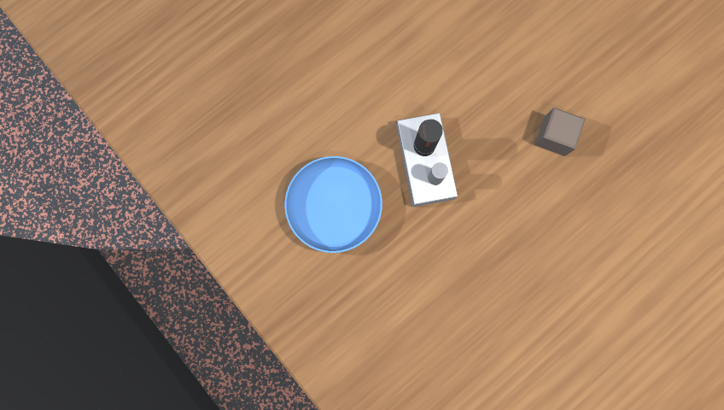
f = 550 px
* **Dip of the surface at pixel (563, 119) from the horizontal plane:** 0 degrees
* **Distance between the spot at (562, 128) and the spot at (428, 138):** 0.10 m
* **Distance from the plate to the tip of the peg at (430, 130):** 0.04 m
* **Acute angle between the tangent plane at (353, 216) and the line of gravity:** 90 degrees
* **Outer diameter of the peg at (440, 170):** 0.01 m
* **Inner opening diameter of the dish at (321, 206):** 0.07 m
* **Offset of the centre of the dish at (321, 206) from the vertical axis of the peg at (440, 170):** 0.08 m
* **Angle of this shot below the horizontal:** 81 degrees
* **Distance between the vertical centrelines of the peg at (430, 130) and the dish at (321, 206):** 0.08 m
